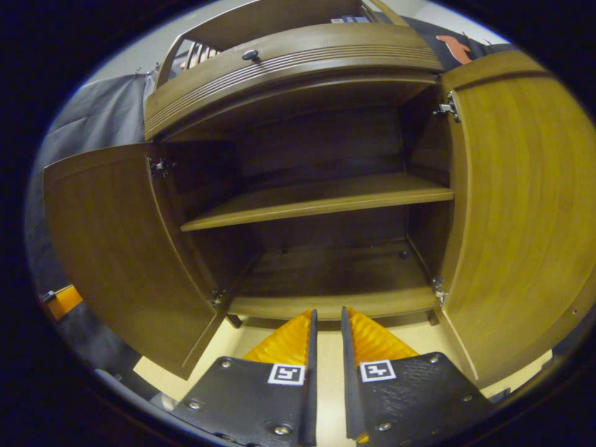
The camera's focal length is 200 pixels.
the bare inner shelf seen at (323, 198) distance to camera ... 0.333 m
pixel (310, 114) camera distance ... 0.502 m
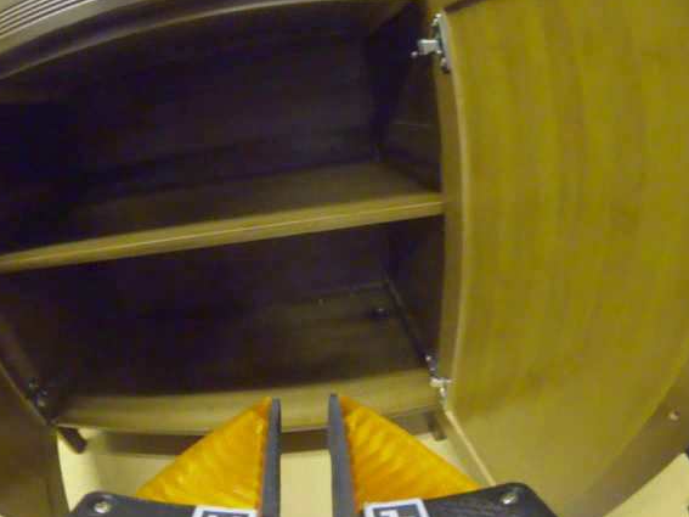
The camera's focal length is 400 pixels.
pixel (65, 166) distance to camera ... 0.520 m
pixel (219, 61) camera distance ... 0.513 m
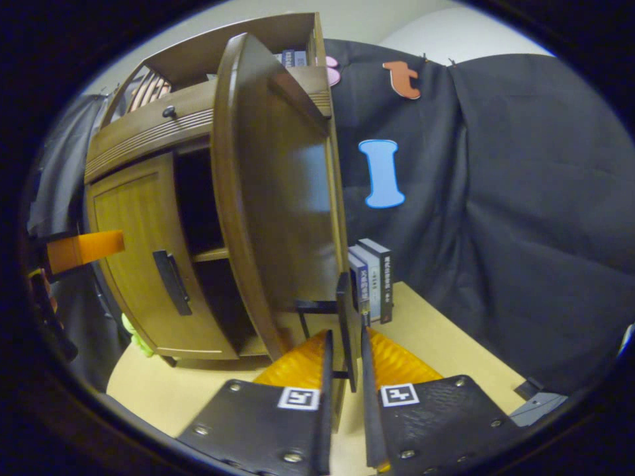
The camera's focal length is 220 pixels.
the books seen at (374, 280) distance to camera ... 0.629 m
the desk seen at (446, 343) camera distance ... 0.474 m
